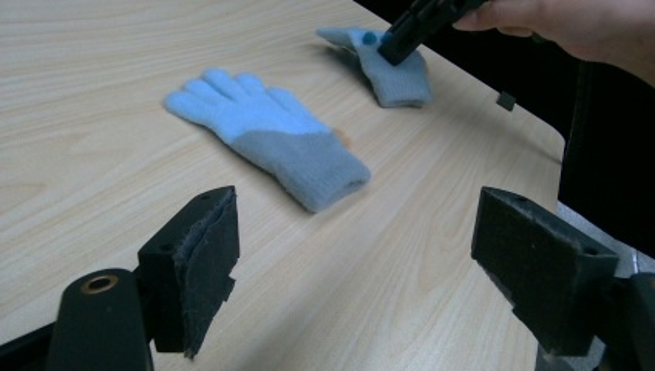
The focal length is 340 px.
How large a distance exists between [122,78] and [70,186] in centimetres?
9.3

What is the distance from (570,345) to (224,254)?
82 millimetres

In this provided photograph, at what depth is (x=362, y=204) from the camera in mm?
212

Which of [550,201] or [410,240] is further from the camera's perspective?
[550,201]

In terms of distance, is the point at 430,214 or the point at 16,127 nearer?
the point at 16,127

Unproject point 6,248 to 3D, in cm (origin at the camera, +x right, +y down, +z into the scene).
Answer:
(-12.5, 2.4, 13.0)

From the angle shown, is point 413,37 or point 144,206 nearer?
point 144,206

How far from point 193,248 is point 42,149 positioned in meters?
0.147

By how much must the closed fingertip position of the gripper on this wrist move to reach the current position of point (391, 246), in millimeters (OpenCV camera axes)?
(28, 28, 83)

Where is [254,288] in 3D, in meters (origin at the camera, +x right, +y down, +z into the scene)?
(-0.033, 0.047, 0.152)

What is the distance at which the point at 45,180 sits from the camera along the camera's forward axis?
15.3 cm

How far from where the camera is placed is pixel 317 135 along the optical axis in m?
0.223

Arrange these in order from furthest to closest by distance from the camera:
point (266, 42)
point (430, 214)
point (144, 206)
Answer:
1. point (266, 42)
2. point (430, 214)
3. point (144, 206)

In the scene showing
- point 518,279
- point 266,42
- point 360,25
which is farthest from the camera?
point 360,25

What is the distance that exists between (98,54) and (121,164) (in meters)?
0.102

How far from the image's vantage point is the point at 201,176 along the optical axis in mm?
184

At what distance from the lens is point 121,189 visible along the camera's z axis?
162mm

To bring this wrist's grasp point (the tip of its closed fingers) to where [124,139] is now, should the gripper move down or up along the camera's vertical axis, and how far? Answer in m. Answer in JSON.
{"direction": "up", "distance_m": 0.033}

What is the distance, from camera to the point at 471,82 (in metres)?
0.428

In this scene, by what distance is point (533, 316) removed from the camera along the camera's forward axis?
0.251ft

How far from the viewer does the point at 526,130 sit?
0.383 metres

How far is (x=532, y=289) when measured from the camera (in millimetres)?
77

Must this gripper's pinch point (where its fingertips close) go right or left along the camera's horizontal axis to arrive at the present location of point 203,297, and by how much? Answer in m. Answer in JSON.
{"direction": "left", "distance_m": 0.038}

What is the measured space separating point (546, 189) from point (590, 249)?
281mm

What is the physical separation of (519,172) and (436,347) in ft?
0.705

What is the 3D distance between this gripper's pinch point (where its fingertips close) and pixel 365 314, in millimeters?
74

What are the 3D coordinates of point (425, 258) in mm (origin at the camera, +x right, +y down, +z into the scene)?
(58, 43, 199)
